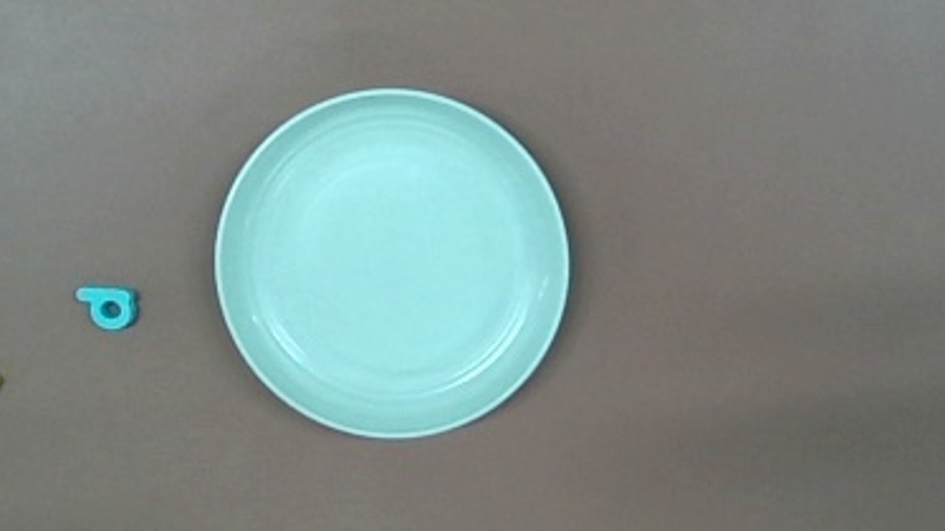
(1) Can you estimate how wide the green plate actually is? Round it.
Solution: Approx. 8 inches.
